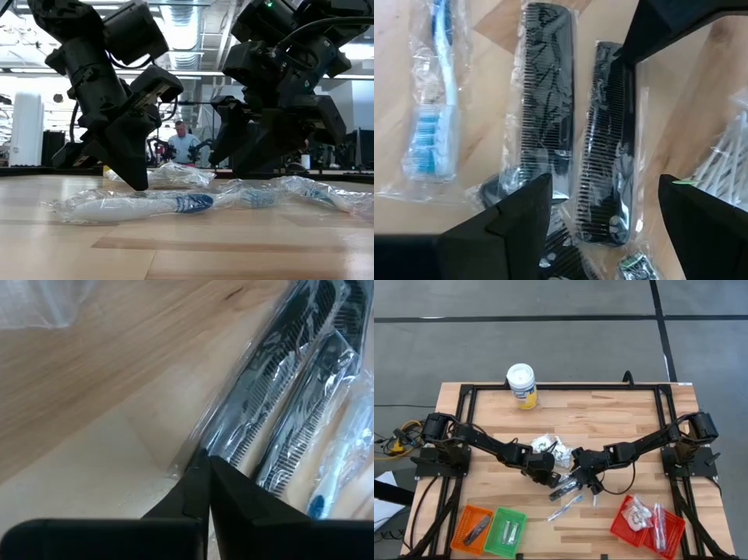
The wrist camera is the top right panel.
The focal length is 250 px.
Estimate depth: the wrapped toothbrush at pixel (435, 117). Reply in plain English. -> Estimated at 13.4 centimeters.
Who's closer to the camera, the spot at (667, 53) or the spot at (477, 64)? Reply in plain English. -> It's the spot at (477, 64).
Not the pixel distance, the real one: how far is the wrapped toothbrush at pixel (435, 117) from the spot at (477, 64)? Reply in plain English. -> My estimate is 4.0 centimeters.
